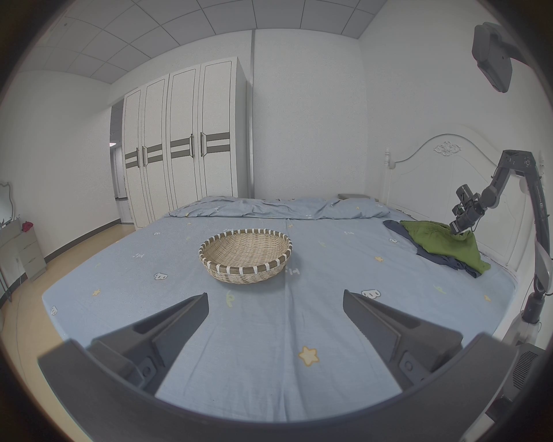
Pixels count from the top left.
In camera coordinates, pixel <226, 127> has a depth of 1.23 meters.
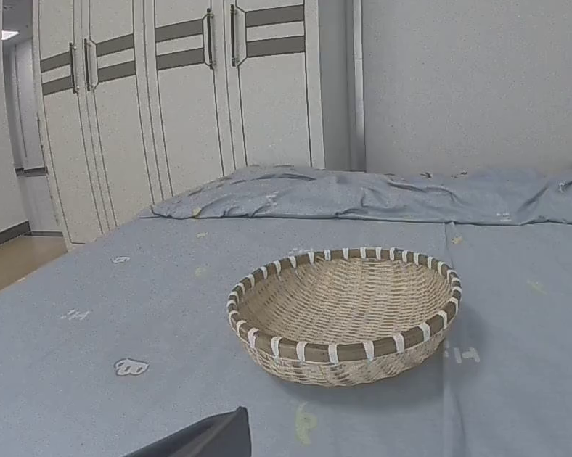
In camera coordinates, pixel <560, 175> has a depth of 0.88 meters.
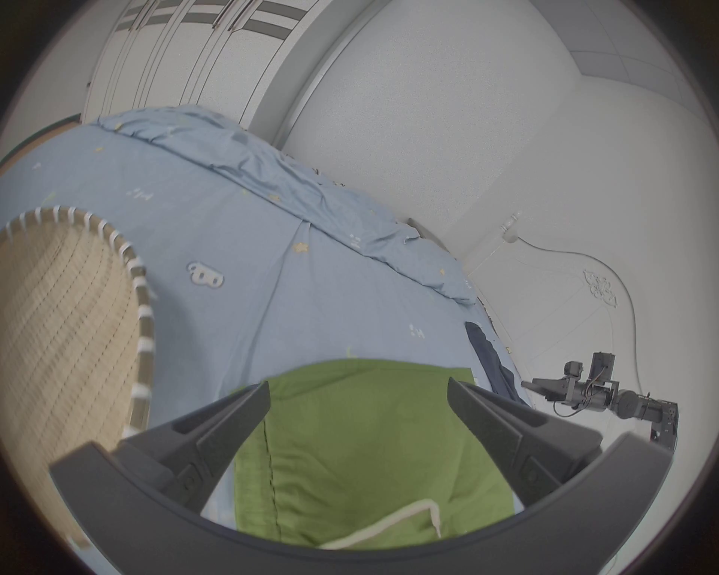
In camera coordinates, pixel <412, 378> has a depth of 0.29 meters.
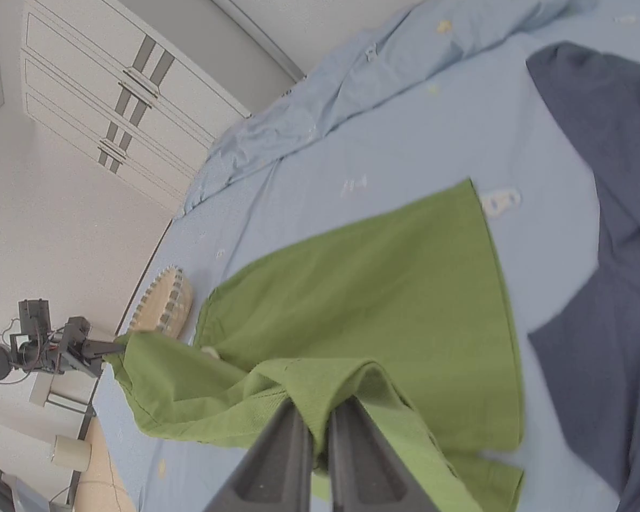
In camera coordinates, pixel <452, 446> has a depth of 0.17 meters.
